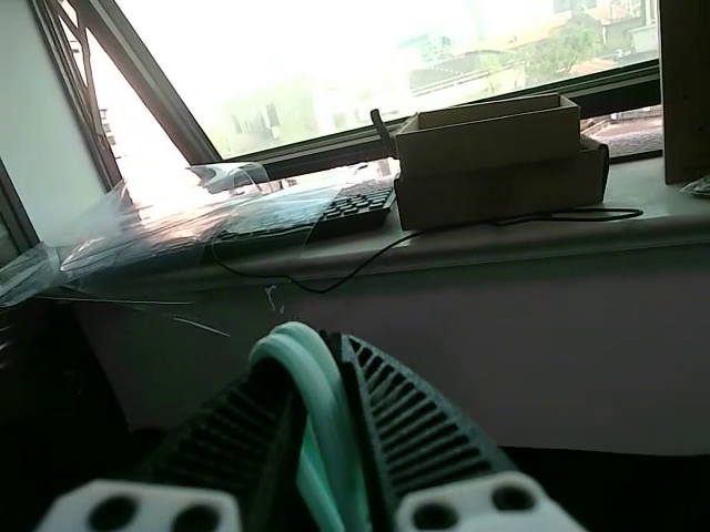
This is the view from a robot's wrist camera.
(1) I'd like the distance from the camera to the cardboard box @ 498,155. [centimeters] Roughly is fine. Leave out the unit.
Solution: 42
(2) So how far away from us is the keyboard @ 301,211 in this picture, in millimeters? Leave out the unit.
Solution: 561
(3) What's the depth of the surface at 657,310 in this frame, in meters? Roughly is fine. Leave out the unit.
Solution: 0.42
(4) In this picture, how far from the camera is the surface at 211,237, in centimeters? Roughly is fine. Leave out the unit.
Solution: 56
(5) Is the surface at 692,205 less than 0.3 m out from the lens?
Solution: No
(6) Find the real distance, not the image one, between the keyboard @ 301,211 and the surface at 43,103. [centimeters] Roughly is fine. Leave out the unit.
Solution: 47
